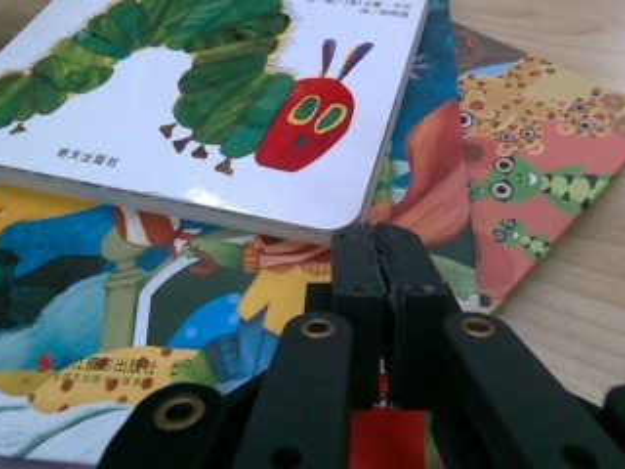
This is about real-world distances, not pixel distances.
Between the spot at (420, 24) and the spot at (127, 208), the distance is 13.1 centimetres.
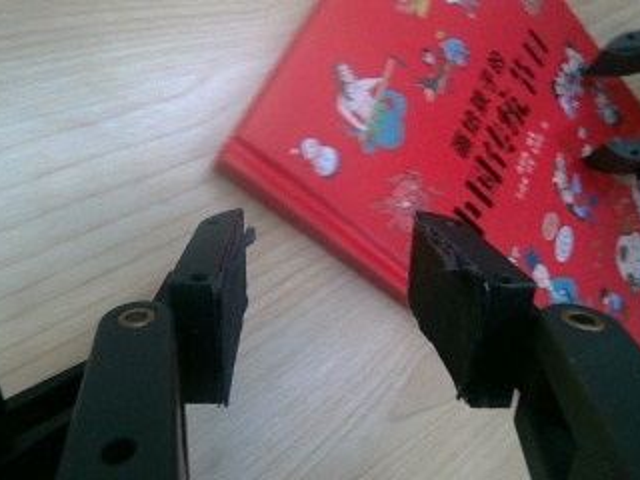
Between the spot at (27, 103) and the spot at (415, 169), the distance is 12.1 centimetres.
